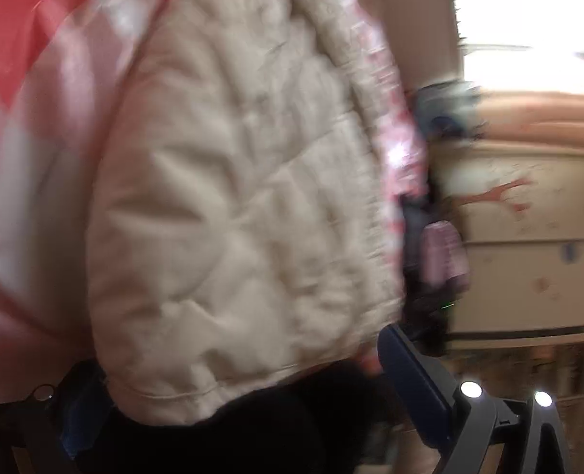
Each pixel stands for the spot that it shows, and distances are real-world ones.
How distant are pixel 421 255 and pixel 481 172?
51.17 inches

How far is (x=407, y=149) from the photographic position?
114.3cm

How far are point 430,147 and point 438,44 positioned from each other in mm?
723

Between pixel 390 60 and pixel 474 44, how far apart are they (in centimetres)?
64.9

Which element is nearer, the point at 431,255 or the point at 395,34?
the point at 431,255

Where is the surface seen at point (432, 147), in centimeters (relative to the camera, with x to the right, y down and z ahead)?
(91.5, -57.6, 172.3)

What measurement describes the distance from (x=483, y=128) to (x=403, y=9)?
0.822 metres

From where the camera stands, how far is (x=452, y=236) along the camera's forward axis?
0.883 metres

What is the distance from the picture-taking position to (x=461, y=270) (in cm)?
83.7

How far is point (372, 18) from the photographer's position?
0.819 metres

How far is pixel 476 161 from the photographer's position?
1.785 m

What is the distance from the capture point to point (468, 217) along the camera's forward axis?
1692mm

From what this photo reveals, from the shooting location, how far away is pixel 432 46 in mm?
1091

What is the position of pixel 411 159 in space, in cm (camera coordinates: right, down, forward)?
(52.9, -33.8, 121.6)

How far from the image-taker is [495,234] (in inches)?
62.46

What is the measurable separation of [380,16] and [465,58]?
1.833ft

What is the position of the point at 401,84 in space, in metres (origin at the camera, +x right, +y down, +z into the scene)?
(0.597, -0.798, 1.362)

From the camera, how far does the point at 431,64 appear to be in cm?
119.6

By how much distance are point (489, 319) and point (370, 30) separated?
163.2cm
